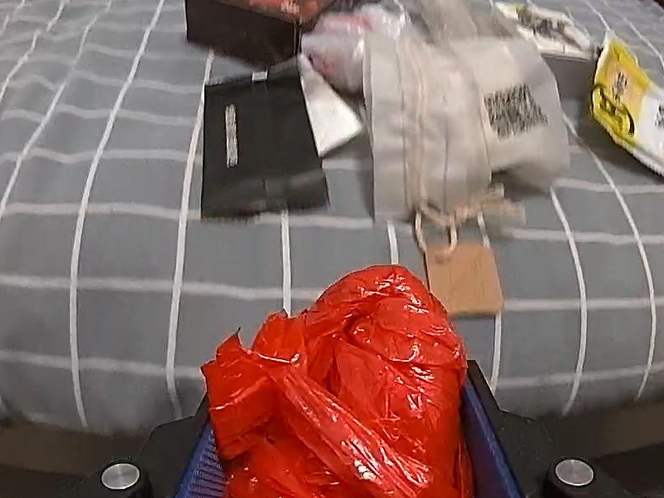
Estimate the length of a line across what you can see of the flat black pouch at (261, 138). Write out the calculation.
True size ≈ 5.8 cm
Endpoints: (203, 145), (313, 133)
Size in the image = √((313 - 203)² + (145 - 133)²) = 111 px
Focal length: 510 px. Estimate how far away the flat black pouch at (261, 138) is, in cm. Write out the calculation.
Depth = focal length × true size / size in the image = 510 × 5.8 / 111 = 26.6 cm
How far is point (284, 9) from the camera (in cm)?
28.2
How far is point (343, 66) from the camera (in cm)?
28.2
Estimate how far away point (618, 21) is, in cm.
48.9
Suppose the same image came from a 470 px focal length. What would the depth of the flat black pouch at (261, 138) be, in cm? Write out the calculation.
Depth = focal length × true size / size in the image = 470 × 5.8 / 111 = 24.6 cm
